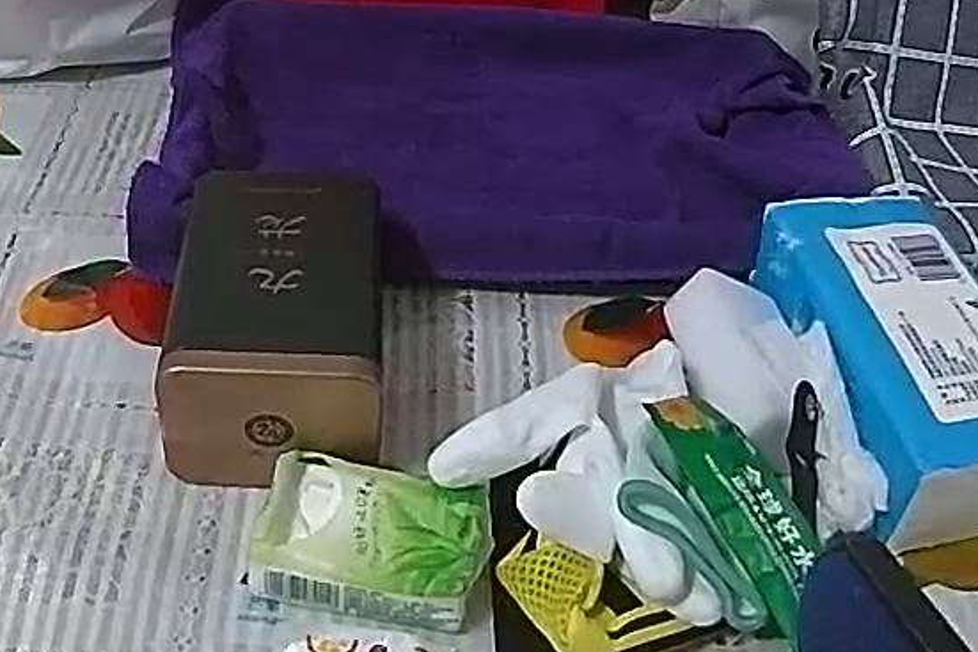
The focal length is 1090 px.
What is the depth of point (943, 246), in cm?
43.9
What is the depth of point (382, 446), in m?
0.43
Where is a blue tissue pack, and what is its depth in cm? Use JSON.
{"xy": [934, 363], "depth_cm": 38.3}
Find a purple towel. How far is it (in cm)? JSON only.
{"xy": [508, 141], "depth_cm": 59.2}
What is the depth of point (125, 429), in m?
0.43
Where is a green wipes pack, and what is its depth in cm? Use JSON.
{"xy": [366, 540], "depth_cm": 36.0}
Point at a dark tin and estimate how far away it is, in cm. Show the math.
Position in the image: (277, 327)
Opposite edges: (164, 330), (380, 330)
Size in pixels = 380 − 164 = 216 px
Real size ≈ 7.8 cm
Depth = focal length × real size / size in pixels = 1090 × 7.8 / 216 = 39.4 cm
